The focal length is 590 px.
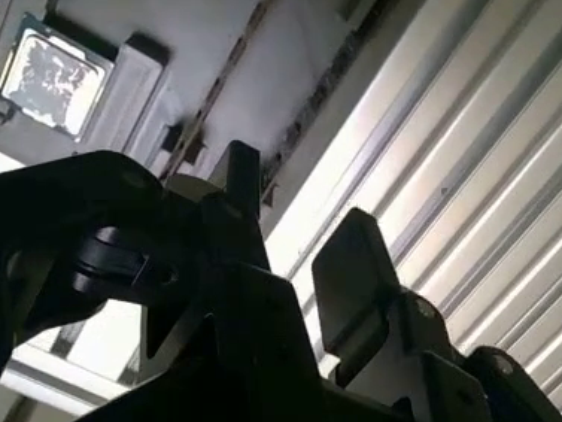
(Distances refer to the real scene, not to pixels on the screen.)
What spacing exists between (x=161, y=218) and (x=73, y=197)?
0.053 feet

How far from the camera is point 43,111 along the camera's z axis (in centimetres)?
23.0

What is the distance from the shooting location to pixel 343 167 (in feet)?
0.852

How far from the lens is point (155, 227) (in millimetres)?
103

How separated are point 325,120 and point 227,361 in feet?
0.588

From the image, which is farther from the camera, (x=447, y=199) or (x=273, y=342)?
(x=447, y=199)

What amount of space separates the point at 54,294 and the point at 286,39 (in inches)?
6.29

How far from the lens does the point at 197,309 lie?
9.5cm

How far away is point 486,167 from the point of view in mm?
259

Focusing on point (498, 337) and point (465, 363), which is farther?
point (498, 337)

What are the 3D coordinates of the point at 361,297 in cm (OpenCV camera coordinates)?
(1.8, 1.9, 12.9)

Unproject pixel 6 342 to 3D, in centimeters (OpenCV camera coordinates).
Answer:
(-3.2, 1.6, 6.9)

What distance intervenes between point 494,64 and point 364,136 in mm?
59

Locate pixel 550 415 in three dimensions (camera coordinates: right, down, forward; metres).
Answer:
(0.048, 0.036, 0.103)

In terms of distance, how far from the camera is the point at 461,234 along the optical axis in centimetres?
27.4

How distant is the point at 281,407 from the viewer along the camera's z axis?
0.071 m

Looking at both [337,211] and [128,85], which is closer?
[128,85]

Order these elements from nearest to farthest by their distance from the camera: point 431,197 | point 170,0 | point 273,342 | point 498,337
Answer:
point 273,342 → point 170,0 → point 431,197 → point 498,337

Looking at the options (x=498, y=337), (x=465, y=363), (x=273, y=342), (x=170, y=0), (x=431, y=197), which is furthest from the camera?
(x=498, y=337)

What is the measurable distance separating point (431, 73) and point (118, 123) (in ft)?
0.420

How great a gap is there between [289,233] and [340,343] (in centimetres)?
14.7

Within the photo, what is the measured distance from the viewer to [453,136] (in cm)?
25.3

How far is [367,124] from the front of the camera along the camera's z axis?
0.251 metres
